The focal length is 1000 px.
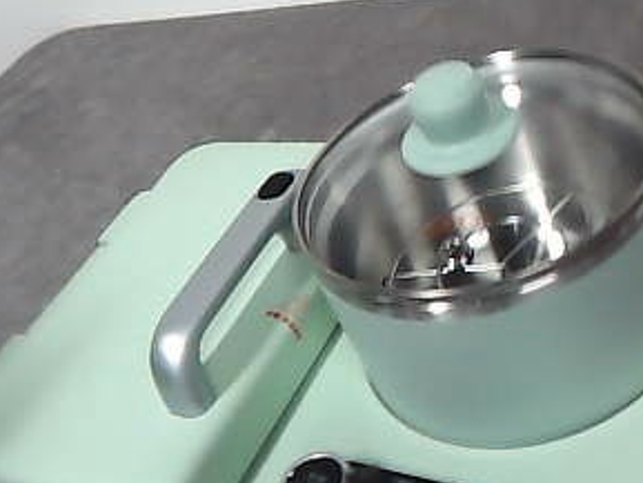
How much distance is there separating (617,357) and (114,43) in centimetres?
77.2

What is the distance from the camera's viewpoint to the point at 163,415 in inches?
18.31

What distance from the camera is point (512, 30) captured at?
774mm

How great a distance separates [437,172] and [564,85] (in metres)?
0.082

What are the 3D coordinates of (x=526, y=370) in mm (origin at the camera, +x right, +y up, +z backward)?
(79, -50, -385)

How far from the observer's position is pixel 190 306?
456 millimetres

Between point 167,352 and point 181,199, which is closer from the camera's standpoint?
point 167,352

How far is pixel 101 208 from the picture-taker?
80.2 cm

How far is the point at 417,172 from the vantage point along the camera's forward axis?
0.441m

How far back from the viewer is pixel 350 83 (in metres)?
0.807

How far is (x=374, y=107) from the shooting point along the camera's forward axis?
0.469m

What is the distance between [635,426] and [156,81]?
2.115 feet

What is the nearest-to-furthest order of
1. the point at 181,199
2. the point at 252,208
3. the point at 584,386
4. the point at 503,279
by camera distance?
the point at 503,279 → the point at 584,386 → the point at 252,208 → the point at 181,199

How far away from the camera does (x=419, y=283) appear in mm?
424

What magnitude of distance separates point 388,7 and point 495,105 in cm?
50.1

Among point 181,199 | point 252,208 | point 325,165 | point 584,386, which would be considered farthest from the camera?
point 181,199

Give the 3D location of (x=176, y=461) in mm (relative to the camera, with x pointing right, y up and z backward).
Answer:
(-64, -97, -441)

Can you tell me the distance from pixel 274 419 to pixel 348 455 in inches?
1.69

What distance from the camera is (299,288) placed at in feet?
1.628

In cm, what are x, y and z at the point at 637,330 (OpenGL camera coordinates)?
(12.5, -3.5, -39.4)

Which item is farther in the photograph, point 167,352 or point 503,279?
point 167,352

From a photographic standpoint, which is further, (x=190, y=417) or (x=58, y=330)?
(x=58, y=330)

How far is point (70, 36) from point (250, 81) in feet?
1.068
